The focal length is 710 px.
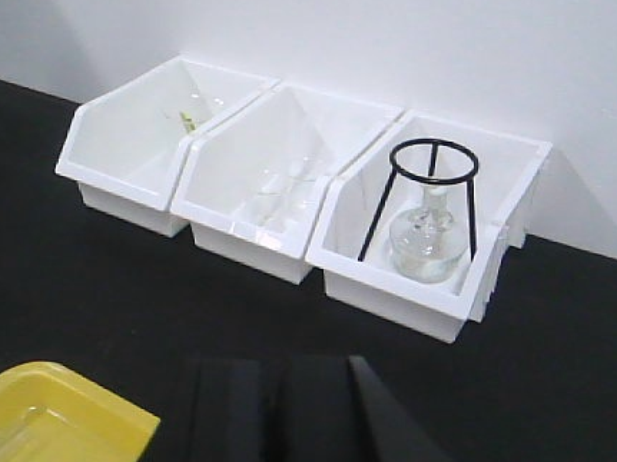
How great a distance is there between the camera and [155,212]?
0.751 metres

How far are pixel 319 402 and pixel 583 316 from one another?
64.1 cm

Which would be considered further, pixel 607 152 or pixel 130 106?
pixel 130 106

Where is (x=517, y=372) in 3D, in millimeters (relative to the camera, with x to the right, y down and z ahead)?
(180, 122, 625)

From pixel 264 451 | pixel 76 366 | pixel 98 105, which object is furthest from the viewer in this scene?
pixel 98 105

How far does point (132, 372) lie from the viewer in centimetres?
60.6

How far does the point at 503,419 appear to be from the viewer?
22.93 inches

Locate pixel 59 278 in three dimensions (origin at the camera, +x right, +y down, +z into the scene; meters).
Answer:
(-0.253, 0.048, 0.708)

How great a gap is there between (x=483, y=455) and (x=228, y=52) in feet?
1.828

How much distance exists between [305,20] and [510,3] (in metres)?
0.226

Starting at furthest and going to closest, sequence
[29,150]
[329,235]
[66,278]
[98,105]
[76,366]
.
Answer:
[29,150] → [98,105] → [66,278] → [329,235] → [76,366]

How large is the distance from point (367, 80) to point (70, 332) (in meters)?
0.419

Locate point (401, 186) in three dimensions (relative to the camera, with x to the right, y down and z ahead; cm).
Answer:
(8.8, -4.2, 67.1)

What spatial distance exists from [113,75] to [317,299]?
0.500m

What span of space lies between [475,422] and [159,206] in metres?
0.365

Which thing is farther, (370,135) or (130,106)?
(130,106)

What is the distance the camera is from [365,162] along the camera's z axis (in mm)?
691

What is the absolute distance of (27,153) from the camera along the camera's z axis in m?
0.916

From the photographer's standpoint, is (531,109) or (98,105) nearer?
(531,109)

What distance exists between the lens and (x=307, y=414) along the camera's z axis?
3.99 inches

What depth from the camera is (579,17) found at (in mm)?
662

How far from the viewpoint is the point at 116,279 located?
708 mm

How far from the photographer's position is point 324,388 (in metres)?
0.108
